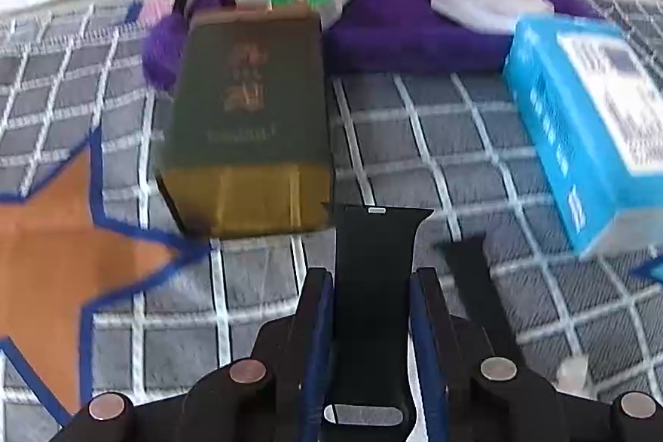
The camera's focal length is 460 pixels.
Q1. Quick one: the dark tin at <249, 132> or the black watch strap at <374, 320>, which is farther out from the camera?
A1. the dark tin

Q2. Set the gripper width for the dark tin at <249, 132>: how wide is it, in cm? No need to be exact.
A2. 7cm

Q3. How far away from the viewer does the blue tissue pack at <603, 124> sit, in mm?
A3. 232mm

